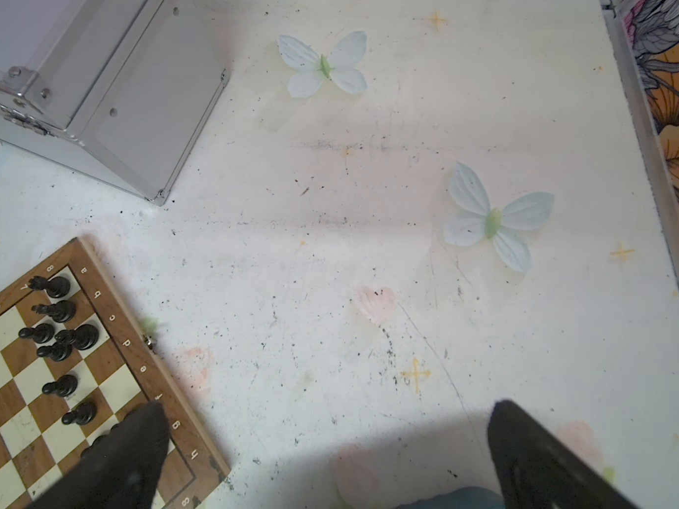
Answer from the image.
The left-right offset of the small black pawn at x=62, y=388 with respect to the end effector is 8.3 inches to the left.
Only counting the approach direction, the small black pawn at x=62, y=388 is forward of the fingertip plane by 4.9 inches.
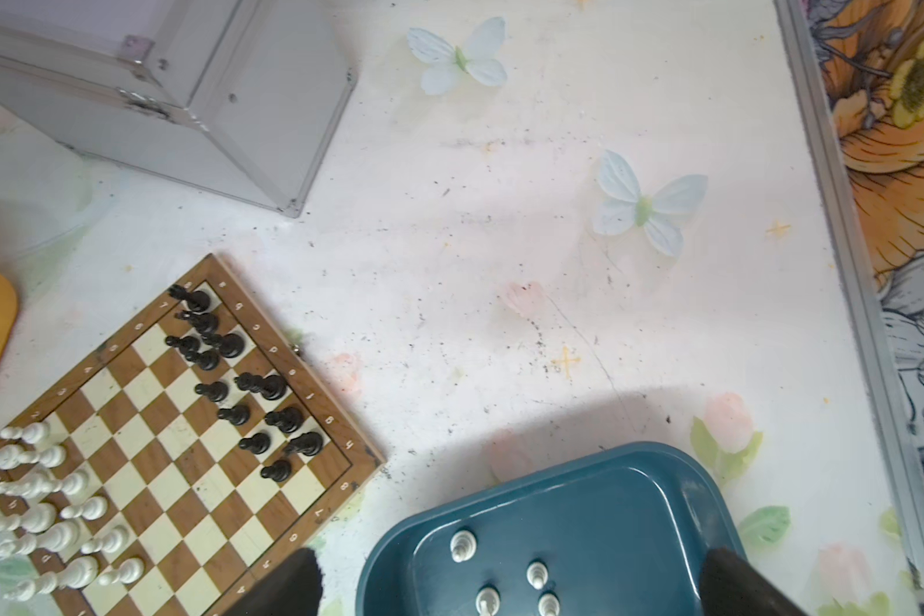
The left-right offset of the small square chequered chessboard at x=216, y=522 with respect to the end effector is 8.9 inches to the left.
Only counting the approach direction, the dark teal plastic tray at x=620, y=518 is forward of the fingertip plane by 6.2 inches.
